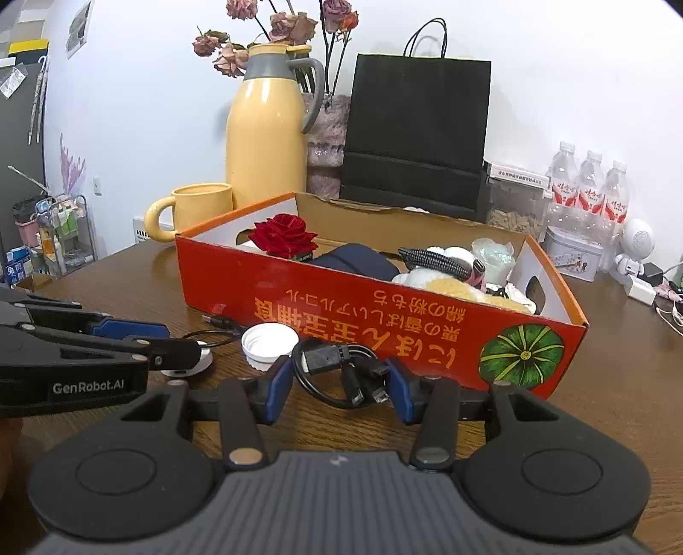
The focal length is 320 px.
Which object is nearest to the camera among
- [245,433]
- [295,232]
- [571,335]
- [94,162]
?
[245,433]

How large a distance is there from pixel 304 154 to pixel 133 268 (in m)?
0.317

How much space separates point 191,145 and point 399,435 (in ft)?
3.227

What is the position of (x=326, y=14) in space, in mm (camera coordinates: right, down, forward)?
(-24, -452, 387)

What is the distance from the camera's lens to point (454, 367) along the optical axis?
0.204m

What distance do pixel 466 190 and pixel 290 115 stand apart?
1.014 ft

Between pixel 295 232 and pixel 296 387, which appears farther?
pixel 295 232

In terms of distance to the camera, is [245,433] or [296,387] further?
[296,387]

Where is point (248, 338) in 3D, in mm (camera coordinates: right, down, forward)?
(-67, 39, 224)

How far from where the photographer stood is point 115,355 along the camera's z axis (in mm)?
104

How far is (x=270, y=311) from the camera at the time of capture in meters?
0.240

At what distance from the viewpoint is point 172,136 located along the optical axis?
2.831 feet

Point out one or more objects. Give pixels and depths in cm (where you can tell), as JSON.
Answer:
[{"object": "coiled black multi-plug cable", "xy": [337, 367]}, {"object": "white screw cap", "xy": [268, 342], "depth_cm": 22.3}, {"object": "red cardboard box", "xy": [341, 308], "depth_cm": 21.5}]

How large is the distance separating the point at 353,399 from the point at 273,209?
30.6 cm

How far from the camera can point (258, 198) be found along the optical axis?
18.62 inches

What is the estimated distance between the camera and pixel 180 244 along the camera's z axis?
24.9cm

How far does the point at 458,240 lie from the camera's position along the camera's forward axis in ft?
1.263

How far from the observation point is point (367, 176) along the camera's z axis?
0.561 meters
